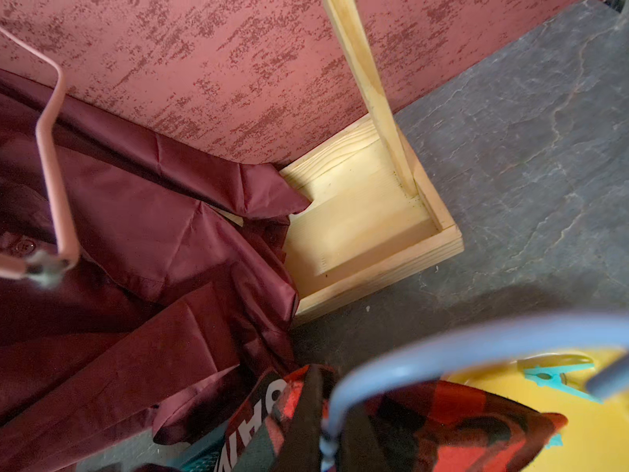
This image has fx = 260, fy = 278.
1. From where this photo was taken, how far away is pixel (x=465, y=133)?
378 mm
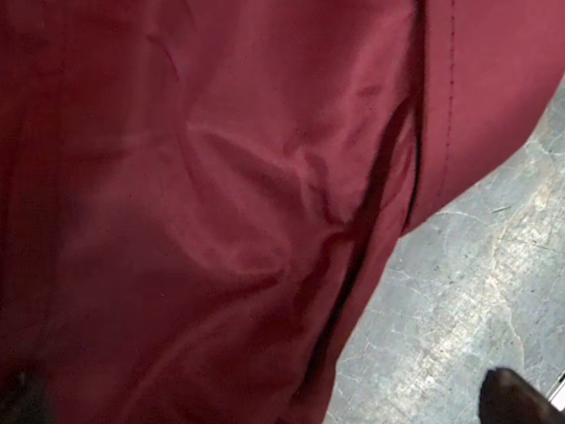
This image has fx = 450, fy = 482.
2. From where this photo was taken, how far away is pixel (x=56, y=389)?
106 mm
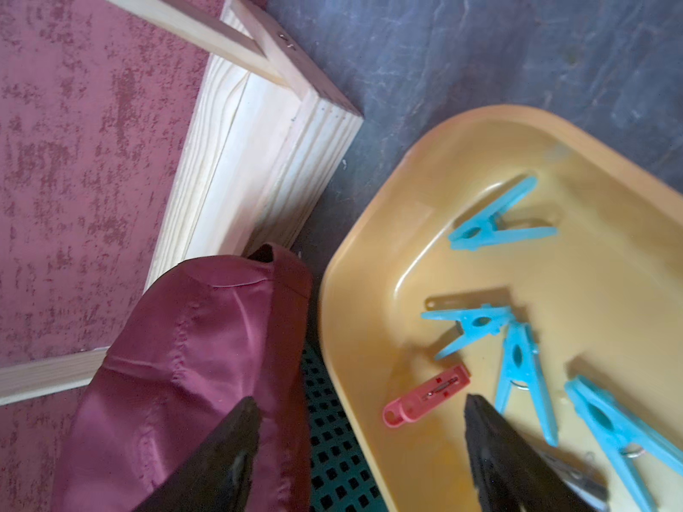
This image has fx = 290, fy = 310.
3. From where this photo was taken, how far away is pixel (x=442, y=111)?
196 mm
